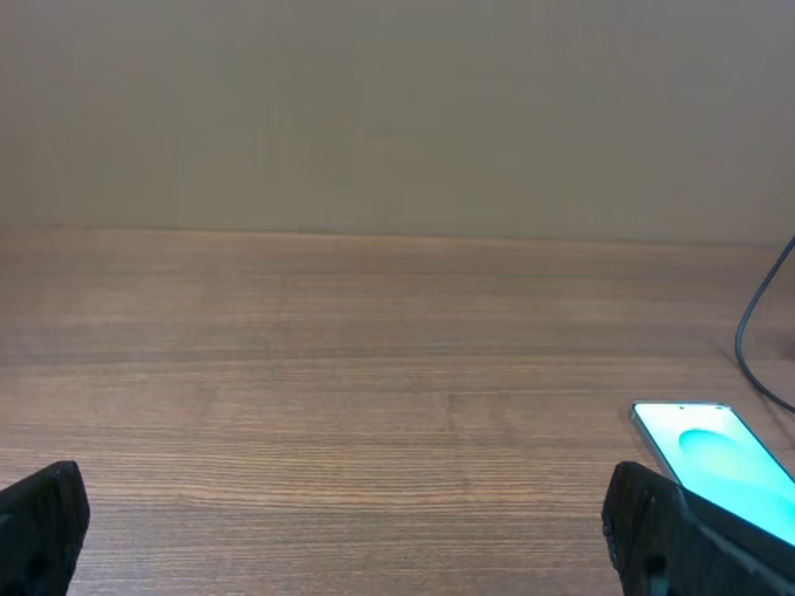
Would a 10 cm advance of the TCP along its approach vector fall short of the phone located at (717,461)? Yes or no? yes
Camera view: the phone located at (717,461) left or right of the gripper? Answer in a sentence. Relative to the end effector, the phone located at (717,461) falls on the right.
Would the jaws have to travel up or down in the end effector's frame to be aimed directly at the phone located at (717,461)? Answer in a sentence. For pointing at the phone located at (717,461), the required vertical shift in gripper coordinates is down.
